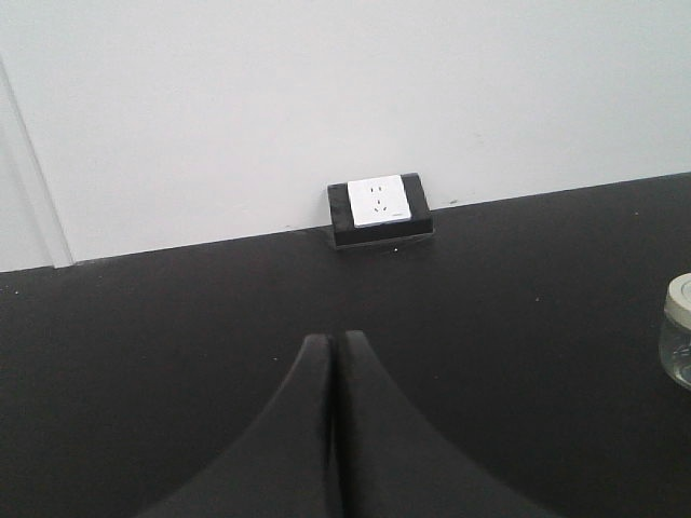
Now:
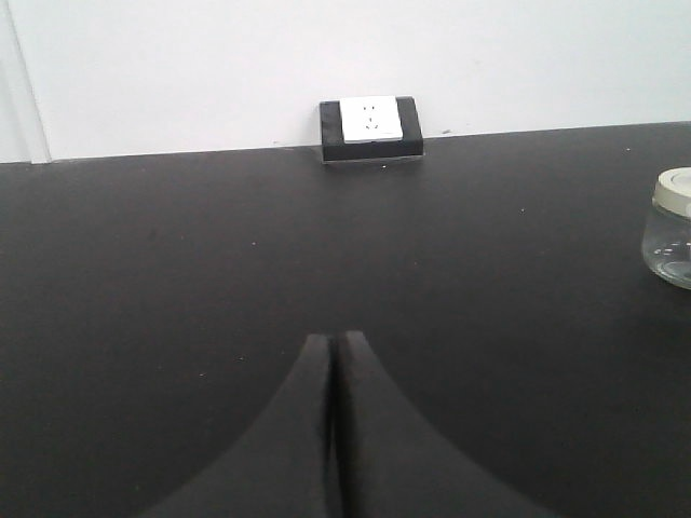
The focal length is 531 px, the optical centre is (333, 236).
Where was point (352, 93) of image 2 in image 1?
[359, 175]
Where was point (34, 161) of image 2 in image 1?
[56, 265]
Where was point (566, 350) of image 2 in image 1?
[591, 483]
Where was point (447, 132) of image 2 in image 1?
[454, 202]
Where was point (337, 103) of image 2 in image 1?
[345, 185]
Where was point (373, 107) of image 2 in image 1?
[379, 188]
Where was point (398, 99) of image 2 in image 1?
[404, 177]
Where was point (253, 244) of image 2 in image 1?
[274, 359]
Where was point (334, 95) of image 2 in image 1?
[341, 179]
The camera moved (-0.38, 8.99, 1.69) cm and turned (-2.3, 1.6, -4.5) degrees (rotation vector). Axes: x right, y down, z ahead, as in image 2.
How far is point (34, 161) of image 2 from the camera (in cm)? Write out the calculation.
Match in image 1: (56, 265)
Lens distortion: small
Without the rotation = (56, 265) rotated by (2.3, -1.6, 4.5) degrees = (36, 221)
Shift in y = 221 − 161 = 60 px
Pixels from centre = 221 − 236 = -15 px
Depth = (focal length × move down − pixels from centre × move ahead) ÷ shift = (531 × 8.99 − (-15) × 1.69) ÷ 60 = (4773.69 − (-25.35)) ÷ 60 = 4799.04 ÷ 60 = 80.0 cm
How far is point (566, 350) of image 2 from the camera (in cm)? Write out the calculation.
Match in image 1: (591, 483)
Lens distortion: small
Without the rotation = (591, 483) rotated by (2.3, -1.6, 4.5) degrees = (550, 473)
Shift in y = 473 − 350 = 123 px
Pixels from centre = 473 − 236 = 237 px
Depth = (focal length × move down − pixels from centre × move ahead) ÷ shift = (531 × 8.99 − 237 × 1.69) ÷ 123 = (4773.69 − 400.53) ÷ 123 = 4373.16 ÷ 123 = 35.6 cm
